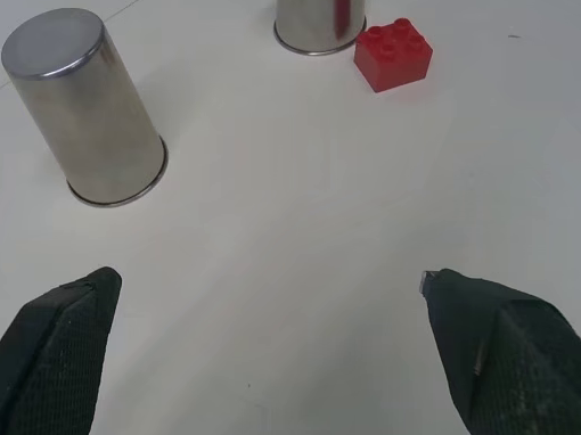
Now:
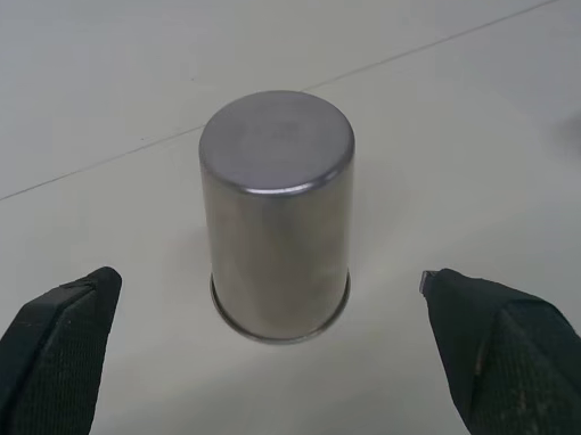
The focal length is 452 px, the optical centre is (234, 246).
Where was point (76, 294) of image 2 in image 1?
on the gripper
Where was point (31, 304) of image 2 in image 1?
on the gripper
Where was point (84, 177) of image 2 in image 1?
out of view
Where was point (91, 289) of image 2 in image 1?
on the gripper
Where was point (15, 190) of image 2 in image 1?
out of view
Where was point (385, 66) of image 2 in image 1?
out of view
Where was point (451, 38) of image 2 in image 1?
out of view
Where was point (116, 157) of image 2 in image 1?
out of view
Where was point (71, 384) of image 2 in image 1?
on the gripper
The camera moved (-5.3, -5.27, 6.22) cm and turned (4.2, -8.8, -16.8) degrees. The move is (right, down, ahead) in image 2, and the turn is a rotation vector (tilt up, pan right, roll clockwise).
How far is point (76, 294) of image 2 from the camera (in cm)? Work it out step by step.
In image 1: it moves with the camera, so can't triangulate
Estimated depth ≈ 8.2 cm
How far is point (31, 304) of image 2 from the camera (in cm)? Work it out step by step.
In image 1: it moves with the camera, so can't triangulate
Estimated depth ≈ 7.5 cm
